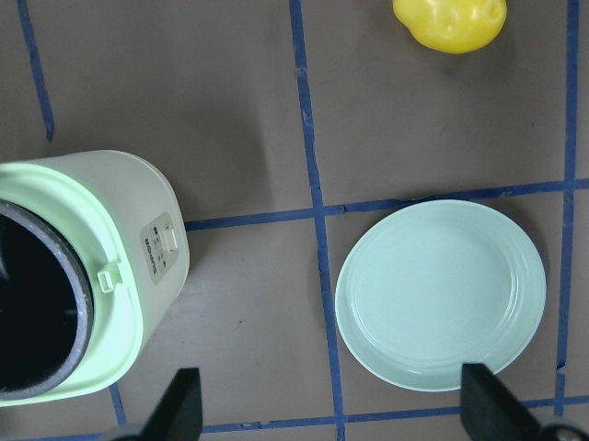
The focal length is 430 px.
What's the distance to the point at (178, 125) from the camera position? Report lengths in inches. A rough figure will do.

16 inches or so.

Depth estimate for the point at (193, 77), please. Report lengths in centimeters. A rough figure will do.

39 centimeters from the camera.

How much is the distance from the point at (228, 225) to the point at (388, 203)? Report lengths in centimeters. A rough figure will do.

Best guess: 16 centimeters.

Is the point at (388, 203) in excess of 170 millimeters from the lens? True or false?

True

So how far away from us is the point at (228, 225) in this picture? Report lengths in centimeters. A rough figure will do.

42 centimeters, roughly.

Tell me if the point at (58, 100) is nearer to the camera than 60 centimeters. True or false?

True

